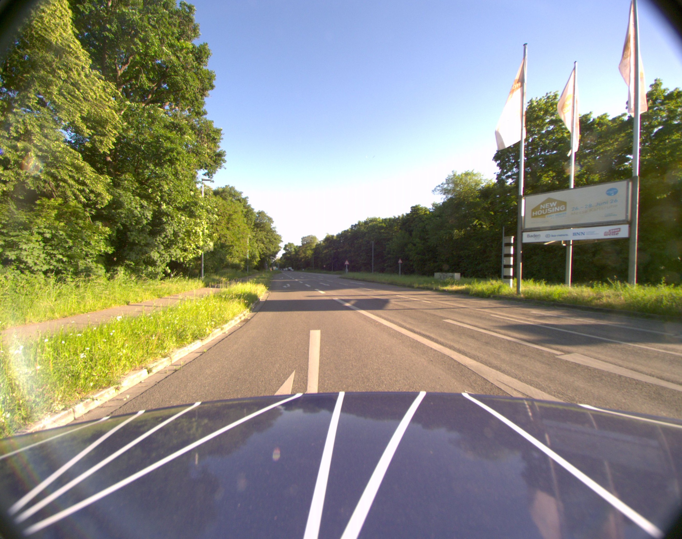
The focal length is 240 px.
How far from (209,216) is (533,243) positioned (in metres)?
22.1

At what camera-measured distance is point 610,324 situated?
6.65 m

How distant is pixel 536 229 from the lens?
34.0 ft

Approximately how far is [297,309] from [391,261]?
51.9 m

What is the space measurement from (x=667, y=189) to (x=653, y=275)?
6701 mm

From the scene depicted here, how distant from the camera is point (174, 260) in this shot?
15.5 m

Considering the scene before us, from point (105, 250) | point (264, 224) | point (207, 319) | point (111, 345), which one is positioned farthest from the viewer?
point (264, 224)

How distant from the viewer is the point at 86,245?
10.4m

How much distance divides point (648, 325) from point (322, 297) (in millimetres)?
11900

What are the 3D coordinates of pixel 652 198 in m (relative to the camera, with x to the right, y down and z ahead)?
(26.51, -6.32, 20.46)

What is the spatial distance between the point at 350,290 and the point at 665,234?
26.1 meters

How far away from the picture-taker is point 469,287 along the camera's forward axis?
43.3 ft

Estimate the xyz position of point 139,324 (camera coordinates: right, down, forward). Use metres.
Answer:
(-4.77, 1.22, 5.63)

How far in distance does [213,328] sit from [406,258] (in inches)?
1813

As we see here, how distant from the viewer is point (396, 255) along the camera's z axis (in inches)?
2021

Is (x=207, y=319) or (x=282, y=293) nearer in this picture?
(x=207, y=319)

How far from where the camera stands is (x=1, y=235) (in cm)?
849

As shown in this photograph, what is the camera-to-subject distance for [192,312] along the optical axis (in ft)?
21.8

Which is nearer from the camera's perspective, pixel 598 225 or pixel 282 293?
pixel 598 225

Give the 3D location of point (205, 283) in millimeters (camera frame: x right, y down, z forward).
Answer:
(-10156, 815, 17725)

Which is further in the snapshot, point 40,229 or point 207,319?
point 40,229

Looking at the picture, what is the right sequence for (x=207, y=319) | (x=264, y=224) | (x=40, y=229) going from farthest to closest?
1. (x=264, y=224)
2. (x=40, y=229)
3. (x=207, y=319)

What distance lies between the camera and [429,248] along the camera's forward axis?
144ft
